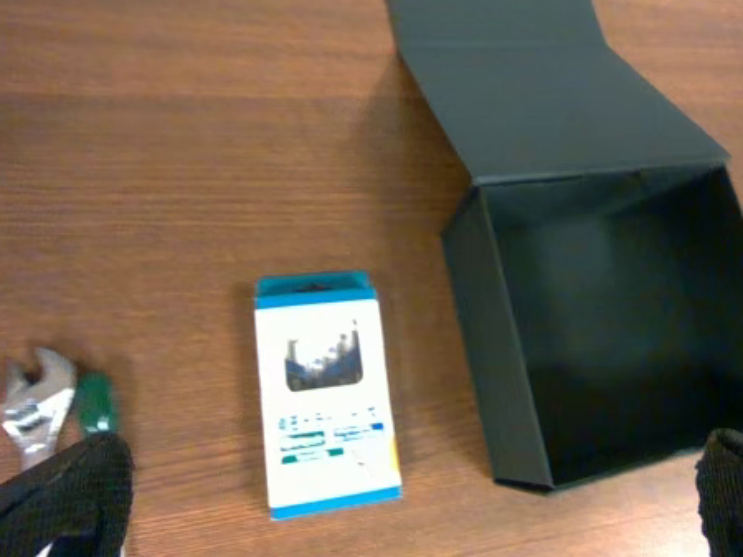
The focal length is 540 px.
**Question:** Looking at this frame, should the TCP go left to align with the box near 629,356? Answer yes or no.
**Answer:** no

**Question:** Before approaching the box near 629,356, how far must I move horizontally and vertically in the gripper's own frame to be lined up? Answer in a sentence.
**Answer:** It's 15.1 cm right and 16.3 cm down in the gripper's frame.

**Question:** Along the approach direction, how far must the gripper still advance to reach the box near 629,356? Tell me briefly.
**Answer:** Around 26.7 cm to go.

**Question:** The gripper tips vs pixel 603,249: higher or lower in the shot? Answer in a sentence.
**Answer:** The gripper tips are lower in the shot.

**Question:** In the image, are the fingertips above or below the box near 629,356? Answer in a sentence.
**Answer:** The fingertips appear below the box near 629,356 in the image.

